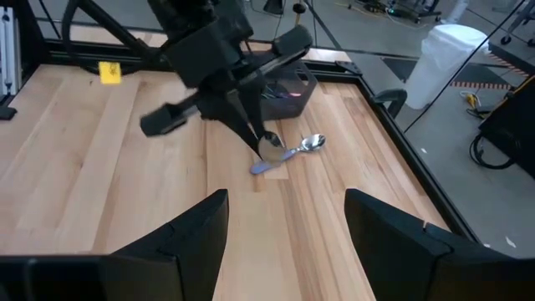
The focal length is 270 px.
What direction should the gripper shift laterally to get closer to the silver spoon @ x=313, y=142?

right

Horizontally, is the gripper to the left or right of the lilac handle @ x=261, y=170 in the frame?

right

